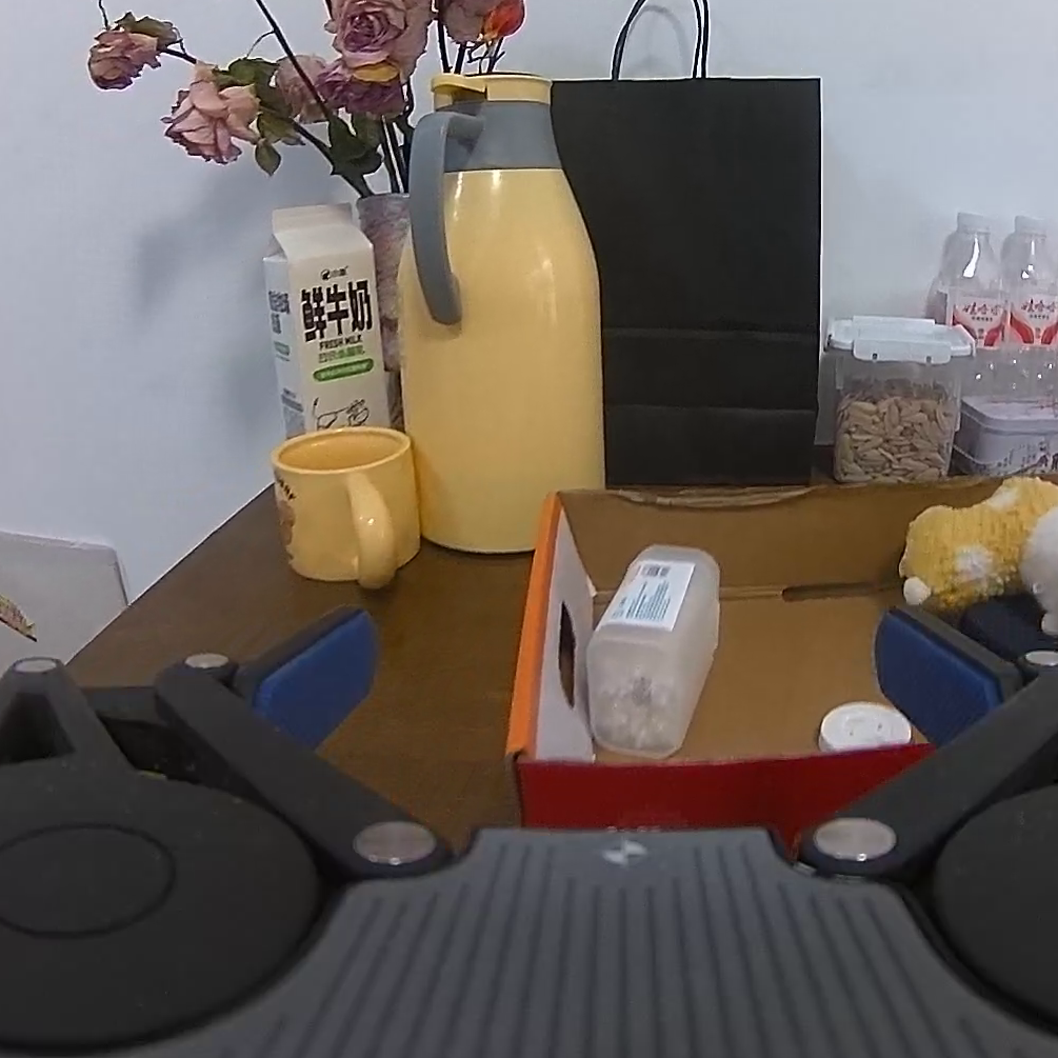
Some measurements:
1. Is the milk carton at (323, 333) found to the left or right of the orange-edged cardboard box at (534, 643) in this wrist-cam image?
Left.
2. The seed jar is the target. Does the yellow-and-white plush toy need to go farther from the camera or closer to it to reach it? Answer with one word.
Farther.
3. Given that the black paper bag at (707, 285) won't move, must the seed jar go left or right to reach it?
Left.
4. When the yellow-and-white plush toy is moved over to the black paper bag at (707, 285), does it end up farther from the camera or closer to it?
Farther.
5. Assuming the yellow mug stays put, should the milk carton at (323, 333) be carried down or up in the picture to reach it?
Down.
